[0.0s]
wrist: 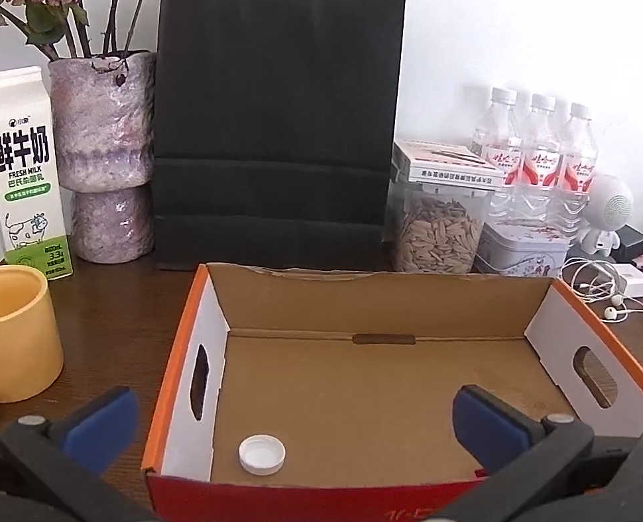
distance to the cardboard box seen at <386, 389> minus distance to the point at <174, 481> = 18.3cm.
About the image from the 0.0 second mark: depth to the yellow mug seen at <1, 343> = 29.7cm.
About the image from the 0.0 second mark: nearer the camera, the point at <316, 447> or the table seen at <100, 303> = The point at <316, 447>.
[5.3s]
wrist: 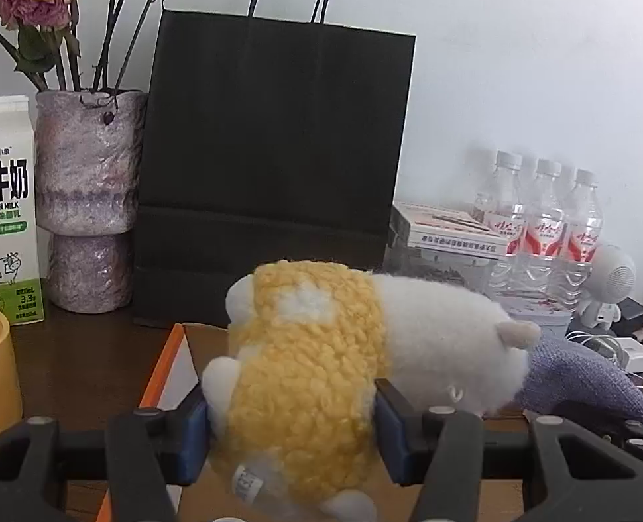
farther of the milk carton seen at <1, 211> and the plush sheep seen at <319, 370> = The milk carton.
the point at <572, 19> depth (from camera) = 55.3cm.
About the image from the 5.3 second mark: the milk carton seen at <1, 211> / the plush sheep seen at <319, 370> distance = 42.1cm.
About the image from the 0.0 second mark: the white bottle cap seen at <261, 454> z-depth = 30.9cm.
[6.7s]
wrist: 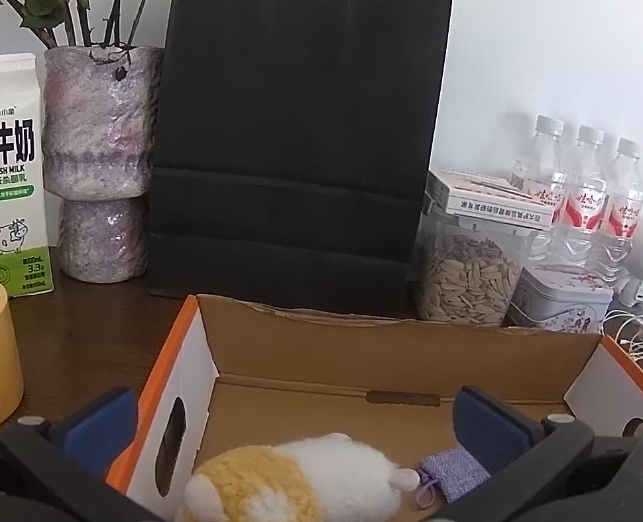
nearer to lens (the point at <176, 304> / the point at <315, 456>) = The point at <315, 456>.
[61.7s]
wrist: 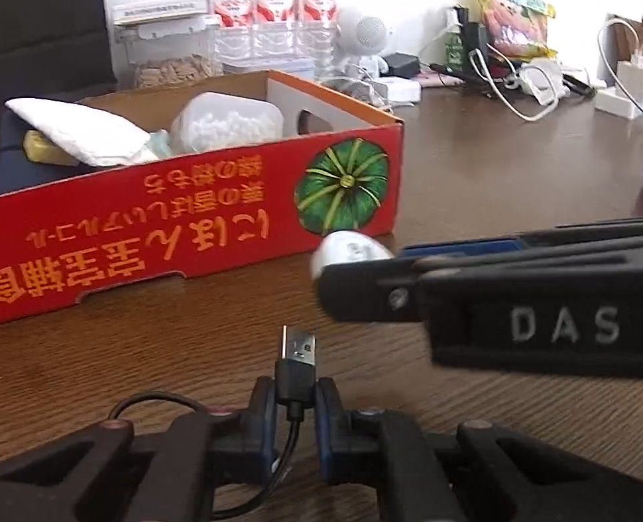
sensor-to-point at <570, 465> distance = 7.5cm.
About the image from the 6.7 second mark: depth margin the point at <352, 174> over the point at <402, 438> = 11.9cm.
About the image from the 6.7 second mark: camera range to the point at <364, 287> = 48.2cm.
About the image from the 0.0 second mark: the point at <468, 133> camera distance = 63.3cm.
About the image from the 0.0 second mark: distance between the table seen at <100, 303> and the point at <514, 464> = 47.0cm.
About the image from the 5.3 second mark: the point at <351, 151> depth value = 47.1cm.
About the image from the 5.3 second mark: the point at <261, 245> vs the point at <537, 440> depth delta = 40.8cm.
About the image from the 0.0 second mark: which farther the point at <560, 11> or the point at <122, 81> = The point at <560, 11>.
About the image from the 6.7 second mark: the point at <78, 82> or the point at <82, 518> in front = The point at <82, 518>.
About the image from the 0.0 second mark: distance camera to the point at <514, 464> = 7.6cm.
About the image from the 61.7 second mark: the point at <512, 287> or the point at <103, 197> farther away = The point at <103, 197>.
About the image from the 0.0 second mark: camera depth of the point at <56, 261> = 49.3cm.
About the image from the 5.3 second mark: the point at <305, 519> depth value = 11.5cm.
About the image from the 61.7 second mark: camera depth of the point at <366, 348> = 21.7cm.
